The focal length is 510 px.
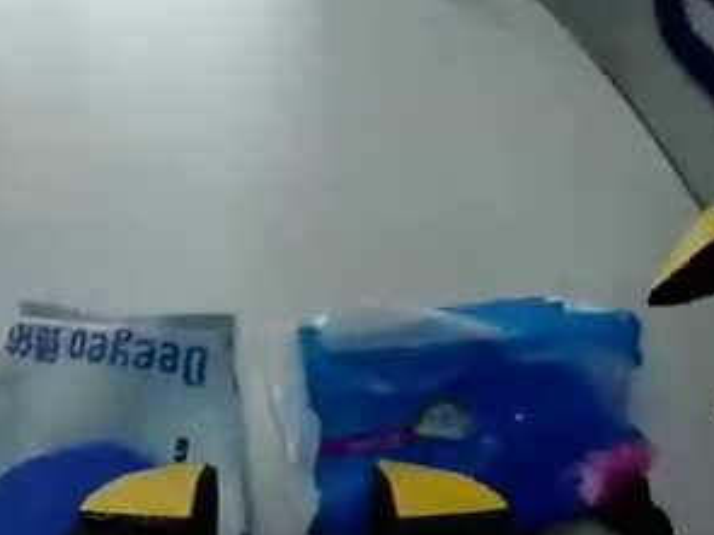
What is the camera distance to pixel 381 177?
296mm

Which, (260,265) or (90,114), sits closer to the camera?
(260,265)

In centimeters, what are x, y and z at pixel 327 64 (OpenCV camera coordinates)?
(-2.1, -15.6, 37.3)

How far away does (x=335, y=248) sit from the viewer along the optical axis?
26.0 cm

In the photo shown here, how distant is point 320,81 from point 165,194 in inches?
5.97

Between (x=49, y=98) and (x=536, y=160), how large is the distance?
35.9 centimetres

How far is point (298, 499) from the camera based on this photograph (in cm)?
18.1

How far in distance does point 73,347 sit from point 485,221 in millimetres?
220

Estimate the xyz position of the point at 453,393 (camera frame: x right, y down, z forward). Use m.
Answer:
(0.035, 0.045, 0.177)

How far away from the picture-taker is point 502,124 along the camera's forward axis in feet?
1.125

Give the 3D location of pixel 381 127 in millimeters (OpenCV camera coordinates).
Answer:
(16, -91, 327)

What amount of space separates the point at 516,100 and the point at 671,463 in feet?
0.918

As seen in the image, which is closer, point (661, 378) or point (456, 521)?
point (456, 521)

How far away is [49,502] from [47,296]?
10.8 cm

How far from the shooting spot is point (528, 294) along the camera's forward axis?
25.2 centimetres

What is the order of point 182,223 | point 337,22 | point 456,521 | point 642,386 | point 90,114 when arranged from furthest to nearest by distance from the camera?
point 337,22
point 90,114
point 182,223
point 642,386
point 456,521

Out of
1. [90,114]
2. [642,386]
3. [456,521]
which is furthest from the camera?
[90,114]

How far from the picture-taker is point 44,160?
0.929 feet

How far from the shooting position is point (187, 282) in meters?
0.239

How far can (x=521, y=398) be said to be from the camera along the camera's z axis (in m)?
0.179

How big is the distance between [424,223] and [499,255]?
0.145 feet

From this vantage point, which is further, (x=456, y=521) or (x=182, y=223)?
(x=182, y=223)

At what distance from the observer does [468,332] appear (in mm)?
191
